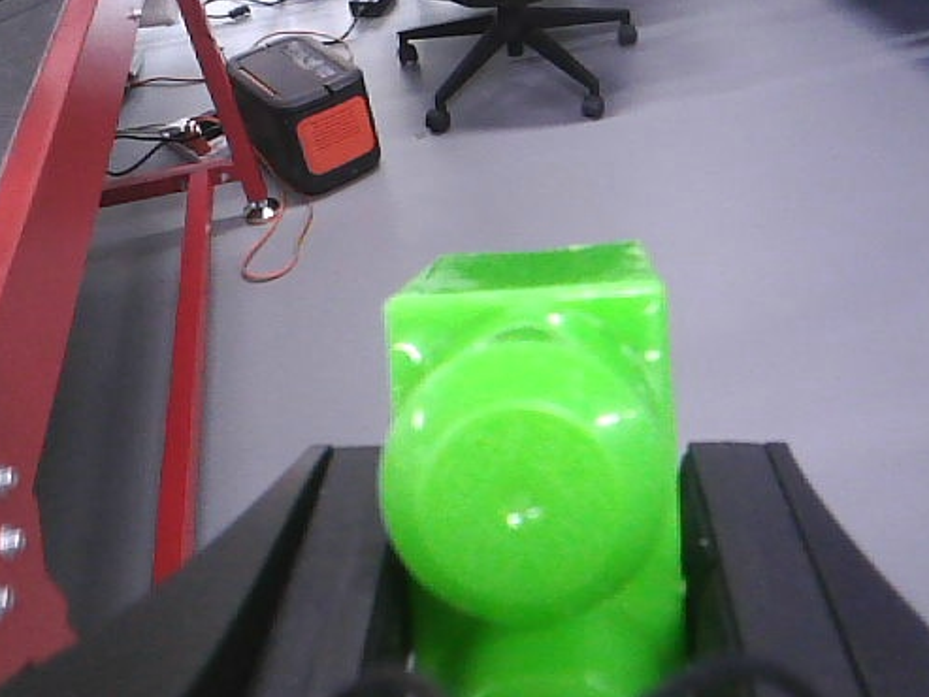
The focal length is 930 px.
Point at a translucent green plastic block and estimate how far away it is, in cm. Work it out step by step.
Pixel: (530, 507)
Edge pixels: (383, 498), (675, 486)
Span in pixels = √((675 − 383)² + (498 − 486)²) = 292 px
True span ≈ 2.8 cm
Distance = focal length × true span / span in pixels = 930 × 2.8 / 292 = 8.9 cm
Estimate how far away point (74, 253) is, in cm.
82.9
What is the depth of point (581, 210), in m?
1.949
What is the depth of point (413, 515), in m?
0.087
